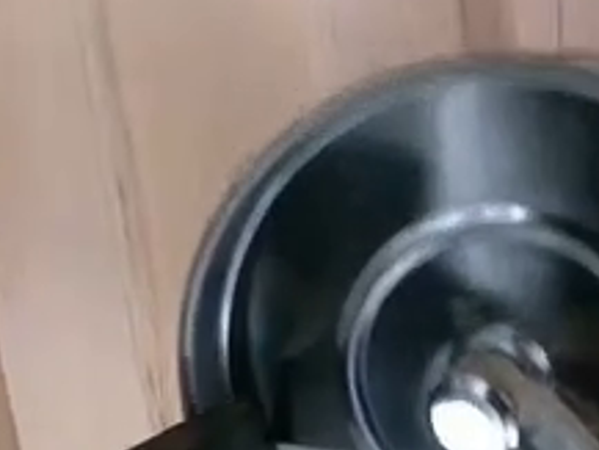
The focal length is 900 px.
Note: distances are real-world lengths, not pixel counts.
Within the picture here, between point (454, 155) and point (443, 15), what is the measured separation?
9.2 cm

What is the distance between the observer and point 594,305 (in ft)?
0.306

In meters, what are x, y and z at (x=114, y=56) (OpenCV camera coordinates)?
(-0.038, -0.036, 0.208)

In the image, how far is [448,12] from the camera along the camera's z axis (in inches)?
7.04

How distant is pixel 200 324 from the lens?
0.354 ft

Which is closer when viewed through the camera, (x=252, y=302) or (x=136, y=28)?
(x=252, y=302)

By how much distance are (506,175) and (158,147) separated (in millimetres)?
126

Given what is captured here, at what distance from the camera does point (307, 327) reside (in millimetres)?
106

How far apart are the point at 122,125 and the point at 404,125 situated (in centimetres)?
12.5

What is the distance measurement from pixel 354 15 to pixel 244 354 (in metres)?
0.098

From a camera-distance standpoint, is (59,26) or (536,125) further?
(59,26)

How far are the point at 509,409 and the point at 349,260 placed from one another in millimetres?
24

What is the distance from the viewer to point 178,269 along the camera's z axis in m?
0.213

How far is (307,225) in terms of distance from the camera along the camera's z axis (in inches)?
4.05

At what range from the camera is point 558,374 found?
0.096m

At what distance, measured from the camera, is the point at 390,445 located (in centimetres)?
10.4

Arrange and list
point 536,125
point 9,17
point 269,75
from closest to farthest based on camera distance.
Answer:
point 536,125 → point 269,75 → point 9,17

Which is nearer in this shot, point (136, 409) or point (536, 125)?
point (536, 125)

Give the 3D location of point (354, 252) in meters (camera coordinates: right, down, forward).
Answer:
(0.007, 0.003, 0.102)

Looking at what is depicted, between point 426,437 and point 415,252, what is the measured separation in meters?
0.022

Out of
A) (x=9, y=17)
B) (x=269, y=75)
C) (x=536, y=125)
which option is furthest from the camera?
(x=9, y=17)

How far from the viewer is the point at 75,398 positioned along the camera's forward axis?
0.755ft

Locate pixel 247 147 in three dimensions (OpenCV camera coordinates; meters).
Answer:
(-0.010, -0.016, 0.201)
